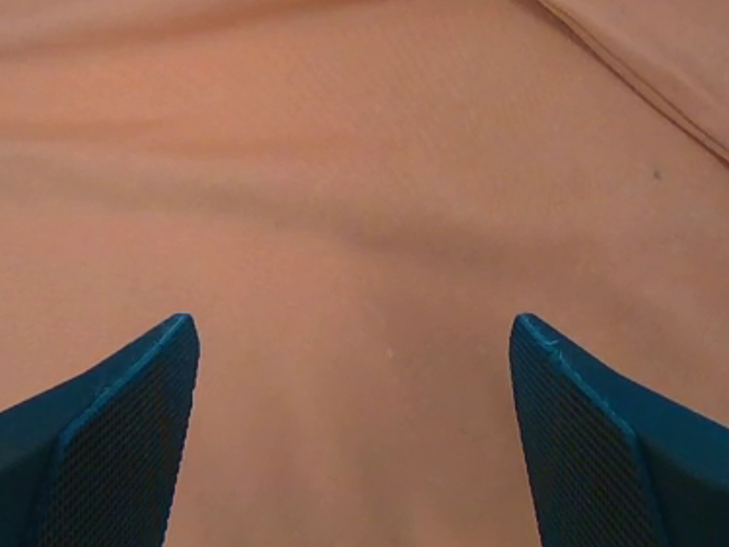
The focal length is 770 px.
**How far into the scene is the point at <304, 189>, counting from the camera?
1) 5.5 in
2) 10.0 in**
2) 10.0 in

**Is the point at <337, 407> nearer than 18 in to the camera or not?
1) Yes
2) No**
1) Yes

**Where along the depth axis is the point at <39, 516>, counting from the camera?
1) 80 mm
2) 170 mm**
1) 80 mm

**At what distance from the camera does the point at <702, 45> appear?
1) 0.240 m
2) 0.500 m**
1) 0.240 m

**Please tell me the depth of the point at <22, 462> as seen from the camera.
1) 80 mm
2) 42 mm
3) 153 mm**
1) 80 mm

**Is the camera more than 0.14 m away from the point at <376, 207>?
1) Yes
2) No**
1) Yes

